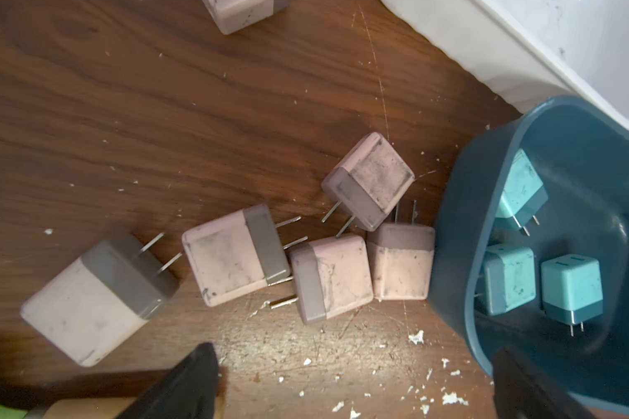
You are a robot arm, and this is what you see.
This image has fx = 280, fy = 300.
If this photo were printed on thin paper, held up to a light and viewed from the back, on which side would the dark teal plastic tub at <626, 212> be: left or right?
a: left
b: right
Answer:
a
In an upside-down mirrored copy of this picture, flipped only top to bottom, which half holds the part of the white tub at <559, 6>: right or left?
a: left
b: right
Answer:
b
